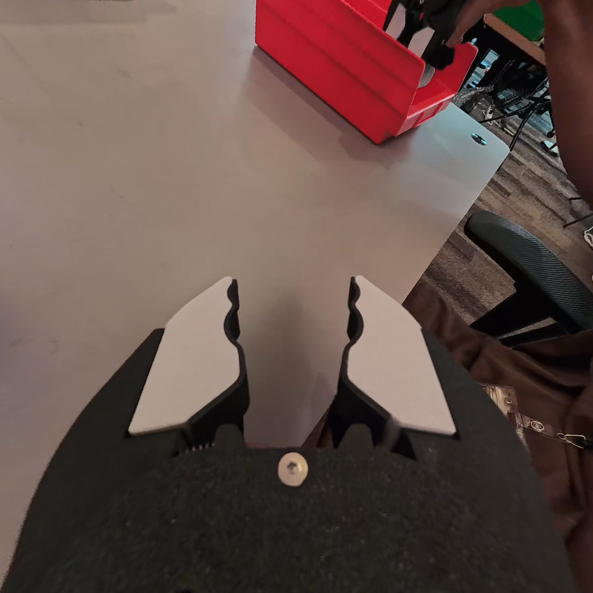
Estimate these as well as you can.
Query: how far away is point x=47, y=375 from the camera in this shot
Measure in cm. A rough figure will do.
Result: 15
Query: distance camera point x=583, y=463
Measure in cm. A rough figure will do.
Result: 20
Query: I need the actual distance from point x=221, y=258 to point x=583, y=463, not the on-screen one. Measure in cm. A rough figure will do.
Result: 34
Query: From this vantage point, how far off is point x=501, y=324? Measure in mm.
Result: 419
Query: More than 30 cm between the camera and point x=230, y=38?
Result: Yes
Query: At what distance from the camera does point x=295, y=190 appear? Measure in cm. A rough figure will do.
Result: 28
